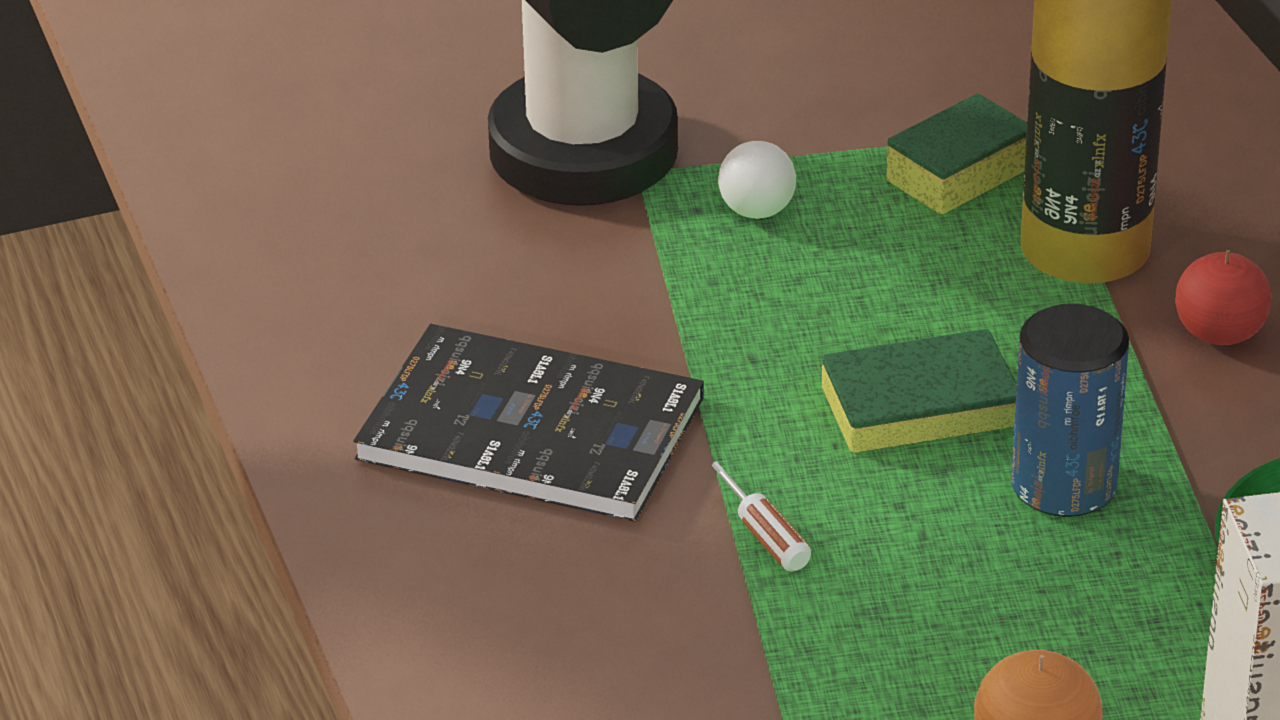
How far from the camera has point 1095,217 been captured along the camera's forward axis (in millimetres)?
2479

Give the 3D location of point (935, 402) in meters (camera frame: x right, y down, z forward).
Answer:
(0.187, 0.027, 2.372)

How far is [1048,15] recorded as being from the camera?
2406mm

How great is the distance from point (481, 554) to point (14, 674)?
1.120 metres

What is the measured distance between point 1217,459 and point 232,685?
120.3cm

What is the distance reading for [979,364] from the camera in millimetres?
2402

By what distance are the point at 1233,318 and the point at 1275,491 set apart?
0.528ft

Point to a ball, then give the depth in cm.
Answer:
(757, 179), 254.0 cm

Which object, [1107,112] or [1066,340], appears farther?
[1107,112]

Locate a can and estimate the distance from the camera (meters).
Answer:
[1069, 409], 2.265 meters

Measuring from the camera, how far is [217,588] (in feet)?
11.171

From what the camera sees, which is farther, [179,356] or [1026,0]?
[179,356]

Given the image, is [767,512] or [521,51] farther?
[521,51]

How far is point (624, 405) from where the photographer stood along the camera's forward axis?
2392 mm

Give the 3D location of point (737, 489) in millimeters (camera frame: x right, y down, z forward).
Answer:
(61, 80, 2329)

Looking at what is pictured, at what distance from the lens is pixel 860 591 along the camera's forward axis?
7.451 feet

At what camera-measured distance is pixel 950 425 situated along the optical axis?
237.7cm

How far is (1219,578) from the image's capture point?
2052mm

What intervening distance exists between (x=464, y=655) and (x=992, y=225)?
1.798 ft
